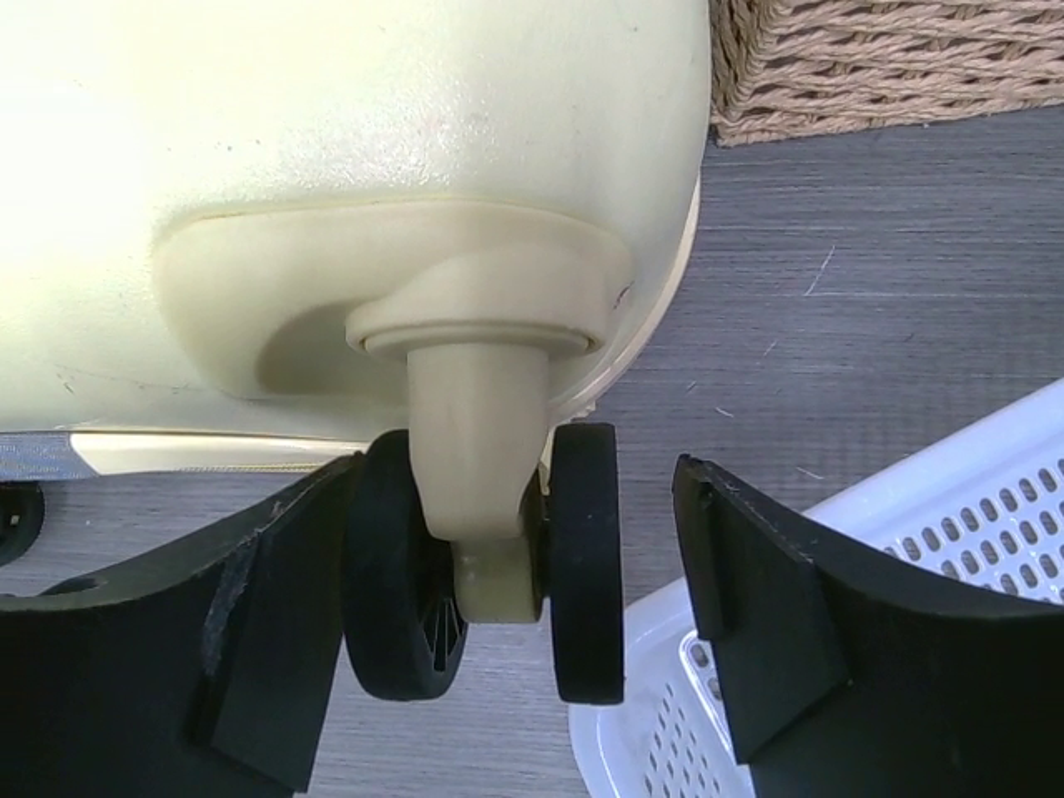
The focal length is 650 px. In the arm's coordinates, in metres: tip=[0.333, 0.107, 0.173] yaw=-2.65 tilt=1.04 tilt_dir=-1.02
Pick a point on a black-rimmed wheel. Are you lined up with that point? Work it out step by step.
Black-rimmed wheel: at (20, 497)
Where the gripper would land if it went straight down: (522, 476)
Offset right in the picture ≈ -0.258 m
Offset up in the picture ≈ -0.006 m
Picture right, in the arm's axes = (cos(yaw), sin(yaw)) = (cos(-2.65), sin(-2.65)) = (-0.882, -0.472)
Picture up, in the arm's axes = (-sin(yaw), cos(yaw)) = (0.472, -0.882)
Move = offset right * picture right + offset up * picture up = -0.258 * (-0.882, -0.472) + (-0.006) * (0.472, -0.882) = (0.225, 0.127) m
Goal = tip + move = (0.333, 0.107) + (0.225, 0.127) = (0.558, 0.234) m
Distance to move = sqrt(0.225^2 + 0.127^2) = 0.258 m
Lined up (within 0.02 m)? 0.258 >= 0.02, so no
